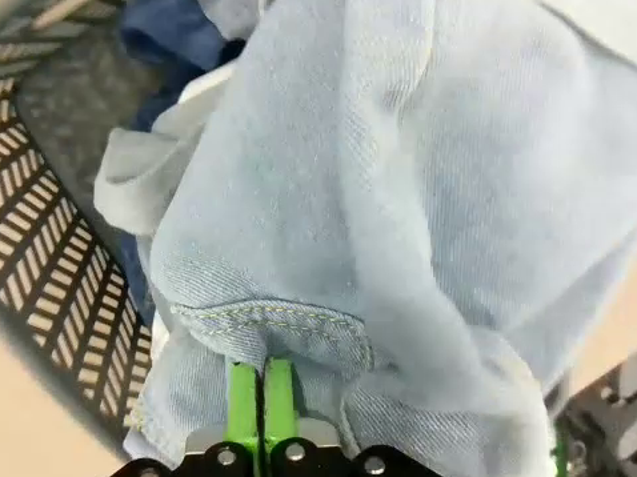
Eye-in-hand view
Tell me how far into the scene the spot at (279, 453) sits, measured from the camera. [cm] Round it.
10 centimetres

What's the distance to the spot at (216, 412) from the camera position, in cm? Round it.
14 centimetres

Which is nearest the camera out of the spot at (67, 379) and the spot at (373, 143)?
the spot at (373, 143)

